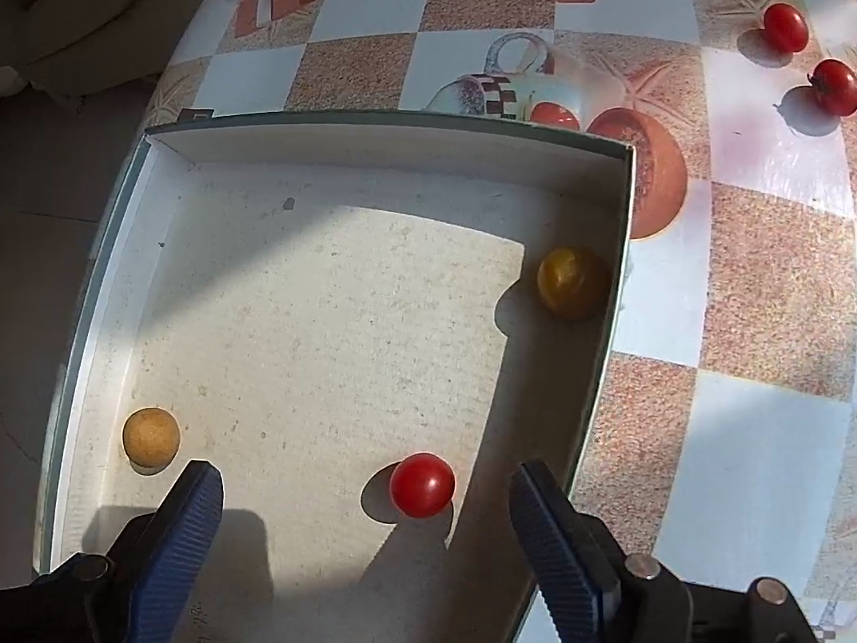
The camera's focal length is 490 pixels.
<question>Hey, how would you shift the red cherry tomato seen at (423,483) so it ends up where the tan round fruit seen at (152,437) is? Use the camera's left/right, up/down and forward/back. [cm] Positive means right and down and forward.</question>
<answer>(-10.4, -0.3, 4.4)</answer>
<question>Is the red cherry tomato seen at (423,483) too wide to go between the gripper's fingers at their full opening of 0.9 cm? Answer yes or no.</question>
<answer>Yes</answer>
